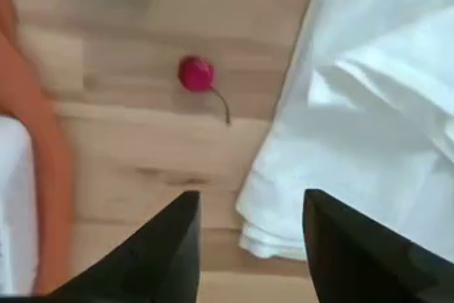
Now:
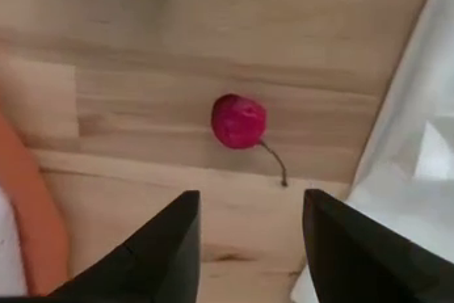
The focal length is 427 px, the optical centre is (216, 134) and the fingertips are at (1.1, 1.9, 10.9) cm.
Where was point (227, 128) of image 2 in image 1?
[188, 78]
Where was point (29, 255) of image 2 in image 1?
[42, 182]
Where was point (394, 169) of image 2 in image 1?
[297, 105]
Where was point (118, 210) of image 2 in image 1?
[110, 145]
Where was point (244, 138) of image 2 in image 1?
[200, 85]
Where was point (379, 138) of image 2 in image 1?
[288, 85]
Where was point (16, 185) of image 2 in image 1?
[37, 125]
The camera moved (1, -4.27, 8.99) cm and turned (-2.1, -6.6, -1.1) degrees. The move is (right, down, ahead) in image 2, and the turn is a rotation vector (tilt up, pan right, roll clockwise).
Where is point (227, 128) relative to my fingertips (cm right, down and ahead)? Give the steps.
Same point in image 1: (188, 78)
Lens distortion: small
With the camera's turn undone = (188, 78) rotated by (2.1, 6.6, 1.1) degrees = (238, 62)
Disparity in y = 62 - 128 = -66 px
Pixels from centre = 62 - 134 = -72 px
Depth = (focal length * move down - pixels from centre * move ahead) / disparity = (427 * (-4.27) - (-72) * 8.99) / (-66) = (-1823.29 - (-647.28)) / (-66) = -1176.01 / (-66) = 17.8 cm
Right of the camera = (x - centre x) * depth / focal length = (227 - 216) * 17.8 / 427 = 0.5 cm
Down from the camera = (y - centre y) * depth / focal length = (128 - 134) * 17.8 / 427 = -0.3 cm
Offset = (right, down, depth) - fingertips = (0.5, -0.3, 17.8) - (1.1, 1.9, 10.9) = (-0.6, -2.2, 6.9) cm
Between the fingers? no
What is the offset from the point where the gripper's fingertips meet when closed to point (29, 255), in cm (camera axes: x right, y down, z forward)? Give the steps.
Same point in image 1: (42, 182)
Lens distortion: small
With the camera's turn undone = (42, 182) rotated by (2.1, 6.6, 1.1) degrees = (97, 162)
Disparity in y = 162 - 255 = -93 px
Pixels from centre = 162 - 134 = 28 px
Depth = (focal length * move down - pixels from centre * move ahead) / disparity = (427 * (-4.27) - 28 * 8.99) / (-93) = (-1823.29 - 251.72) / (-93) = -2075.01 / (-93) = 22.3 cm
Right of the camera = (x - centre x) * depth / focal length = (29 - 216) * 22.3 / 427 = -9.8 cm
Down from the camera = (y - centre y) * depth / focal length = (255 - 134) * 22.3 / 427 = 6.3 cm
Offset = (right, down, depth) - fingertips = (-9.8, 6.3, 22.3) - (1.1, 1.9, 10.9) = (-10.9, 4.4, 11.4) cm
Between the fingers? no
